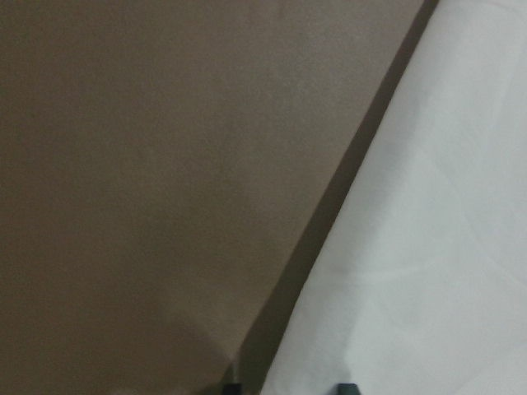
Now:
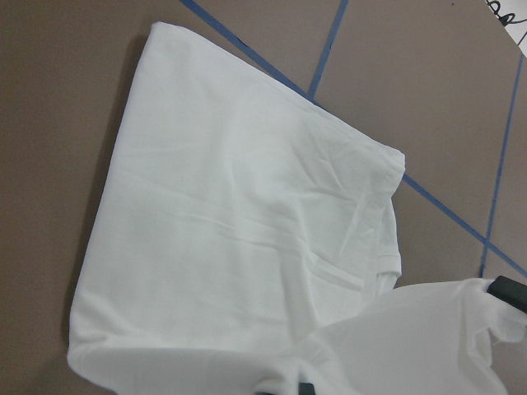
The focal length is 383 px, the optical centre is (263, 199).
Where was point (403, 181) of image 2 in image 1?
out of view
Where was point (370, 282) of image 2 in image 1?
out of view
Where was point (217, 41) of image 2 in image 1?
out of view
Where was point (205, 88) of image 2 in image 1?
out of view
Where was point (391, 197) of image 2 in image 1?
out of view
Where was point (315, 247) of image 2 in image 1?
out of view
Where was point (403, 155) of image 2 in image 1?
out of view
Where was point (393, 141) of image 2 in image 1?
out of view
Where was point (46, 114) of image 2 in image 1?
out of view
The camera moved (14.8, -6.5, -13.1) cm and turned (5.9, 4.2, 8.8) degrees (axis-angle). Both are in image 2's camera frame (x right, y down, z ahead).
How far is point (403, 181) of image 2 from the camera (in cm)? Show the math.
Match in image 1: out of view, so can't triangulate
Depth by eye ≈ 50.9 cm
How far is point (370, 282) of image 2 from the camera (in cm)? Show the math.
Match in image 1: out of view, so can't triangulate
Depth by eye ≈ 45.7 cm
